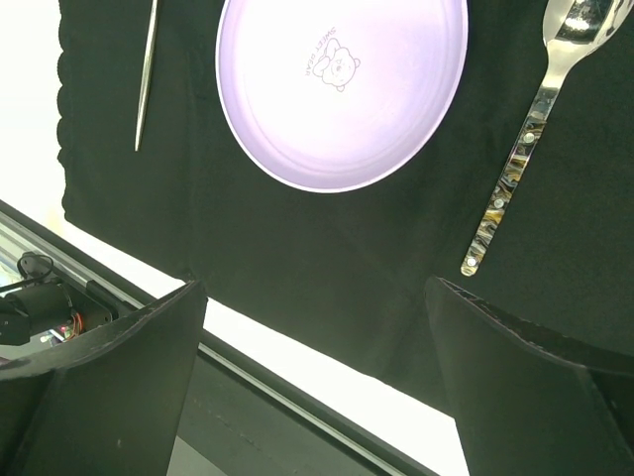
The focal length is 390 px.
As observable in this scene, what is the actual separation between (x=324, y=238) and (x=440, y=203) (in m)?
0.102

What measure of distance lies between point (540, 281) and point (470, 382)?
0.197 metres

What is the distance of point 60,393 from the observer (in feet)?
0.220

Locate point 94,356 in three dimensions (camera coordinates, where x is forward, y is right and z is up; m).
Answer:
(0.079, -0.046, -0.023)

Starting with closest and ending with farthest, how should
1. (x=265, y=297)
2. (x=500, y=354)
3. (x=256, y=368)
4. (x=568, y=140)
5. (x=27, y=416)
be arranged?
1. (x=27, y=416)
2. (x=500, y=354)
3. (x=568, y=140)
4. (x=265, y=297)
5. (x=256, y=368)

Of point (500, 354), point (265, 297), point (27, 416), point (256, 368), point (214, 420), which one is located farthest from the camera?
point (214, 420)

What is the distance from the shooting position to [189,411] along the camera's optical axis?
0.472 metres

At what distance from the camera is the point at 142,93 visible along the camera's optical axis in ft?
1.306

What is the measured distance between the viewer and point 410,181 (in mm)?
295

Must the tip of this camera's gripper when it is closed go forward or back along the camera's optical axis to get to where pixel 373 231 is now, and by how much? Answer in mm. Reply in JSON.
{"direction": "forward", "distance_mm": 167}

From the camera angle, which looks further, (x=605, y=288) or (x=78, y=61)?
(x=78, y=61)

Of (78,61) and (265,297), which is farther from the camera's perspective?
(78,61)

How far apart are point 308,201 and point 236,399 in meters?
0.247

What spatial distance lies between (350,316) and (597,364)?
0.916ft

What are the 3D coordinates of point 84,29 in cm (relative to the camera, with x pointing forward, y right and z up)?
(42.4, -25.9, 23.7)

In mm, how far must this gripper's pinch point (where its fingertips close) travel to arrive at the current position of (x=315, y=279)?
202

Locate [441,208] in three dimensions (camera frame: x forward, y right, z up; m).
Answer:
(0.289, 0.092, 0.026)

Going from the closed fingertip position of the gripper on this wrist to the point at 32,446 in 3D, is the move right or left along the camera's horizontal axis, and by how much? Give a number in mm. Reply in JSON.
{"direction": "left", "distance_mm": 45}

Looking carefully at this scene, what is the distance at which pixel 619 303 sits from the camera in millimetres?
250

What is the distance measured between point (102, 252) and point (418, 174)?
41.0 centimetres

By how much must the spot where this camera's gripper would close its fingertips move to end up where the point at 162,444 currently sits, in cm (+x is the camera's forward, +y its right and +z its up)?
(-4.0, -4.3, -4.0)

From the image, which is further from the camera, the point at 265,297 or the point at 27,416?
the point at 265,297

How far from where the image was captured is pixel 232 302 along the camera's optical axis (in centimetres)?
40.1

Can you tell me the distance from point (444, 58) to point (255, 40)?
6.20 inches

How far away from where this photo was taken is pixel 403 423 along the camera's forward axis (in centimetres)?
34.8

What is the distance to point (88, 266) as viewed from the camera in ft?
1.695

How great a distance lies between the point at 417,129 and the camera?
0.896 ft
